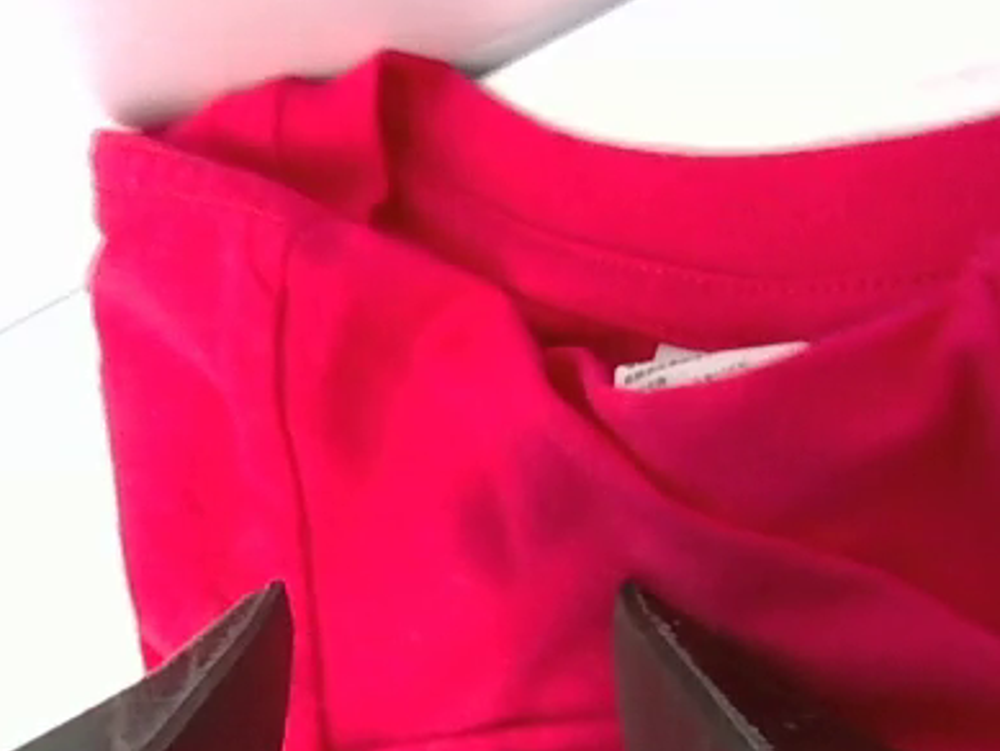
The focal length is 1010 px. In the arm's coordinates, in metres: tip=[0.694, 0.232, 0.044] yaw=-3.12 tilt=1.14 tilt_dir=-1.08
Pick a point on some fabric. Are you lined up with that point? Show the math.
Fabric: at (993, 510)
Spot straight below the gripper: (526, 608)
Offset right in the picture ≈ 0.067 m
Offset up in the picture ≈ 0.014 m
Picture right, in the arm's axes = (cos(yaw), sin(yaw)) = (cos(-3.12), sin(-3.12)) = (-1.000, -0.022)
Picture up, in the arm's axes = (-sin(yaw), cos(yaw)) = (0.022, -1.000)
Move = offset right · picture right + offset up · picture up = 0.067 · (-1.000, -0.022) + 0.014 · (0.022, -1.000) = (-0.067, -0.015) m
New position = tip + move = (0.694, 0.232) + (-0.067, -0.015) = (0.627, 0.217) m
Length of the move = √((-0.067)² + (-0.015)²) = 0.069 m
Lined up (within 0.02 m)? 0.069 ≥ 0.02, so no
